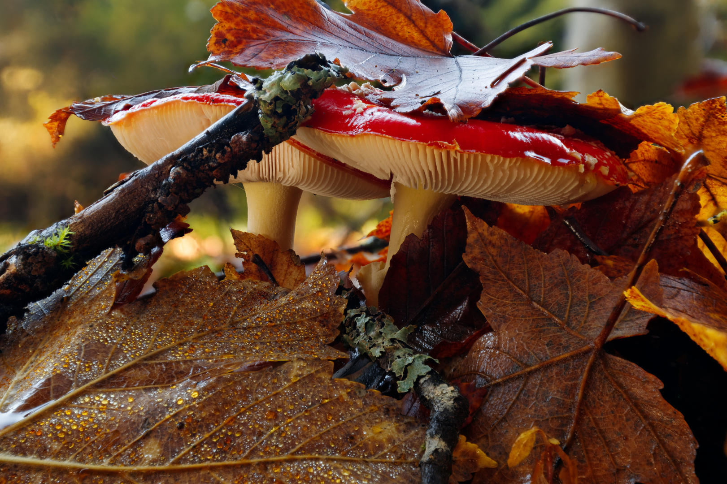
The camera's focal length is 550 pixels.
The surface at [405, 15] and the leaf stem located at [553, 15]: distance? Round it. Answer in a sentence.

In the real scene, the surface at [405, 15] and the leaf stem located at [553, 15] are separated by 5 cm, point to point.

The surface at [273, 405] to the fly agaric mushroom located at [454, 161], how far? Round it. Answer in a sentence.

From the surface at [273, 405] to the fly agaric mushroom located at [454, 161] it is 8 cm.

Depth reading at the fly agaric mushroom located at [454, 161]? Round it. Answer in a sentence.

The distance between the lens and the fly agaric mushroom located at [454, 161] is 15 cm.

